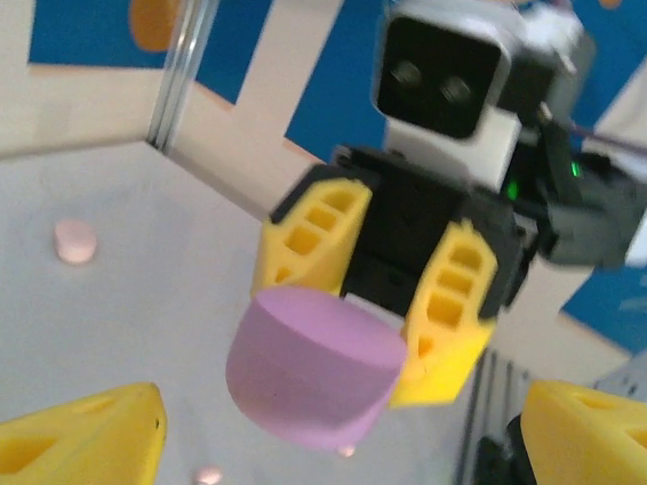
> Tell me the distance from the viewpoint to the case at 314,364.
8.9 cm
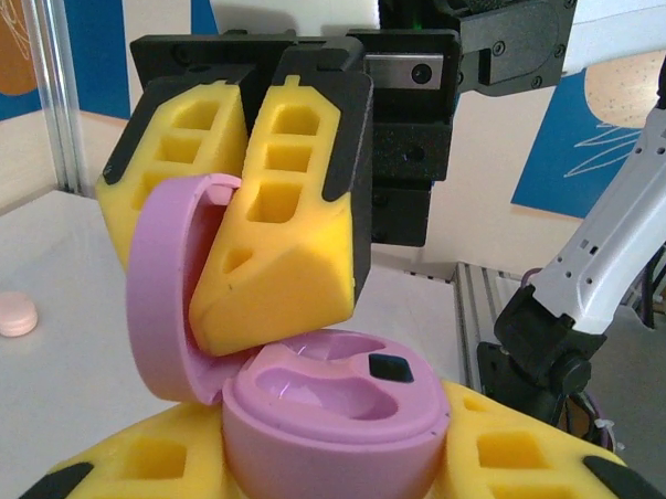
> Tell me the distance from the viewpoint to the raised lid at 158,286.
6.7 cm
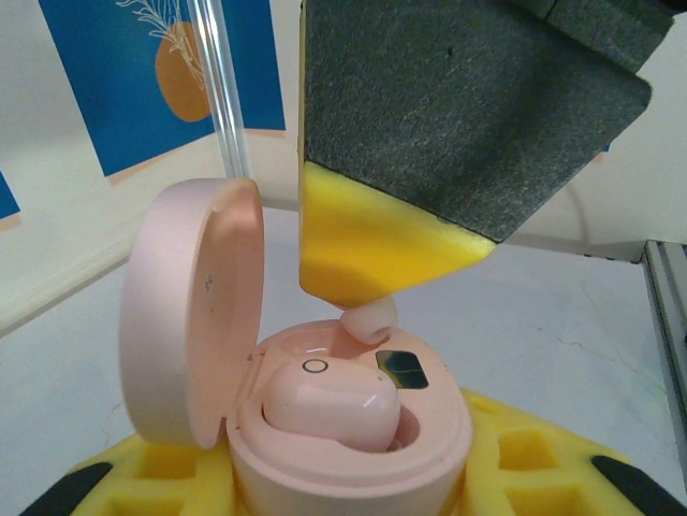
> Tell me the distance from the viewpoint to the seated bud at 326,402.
6.0 cm
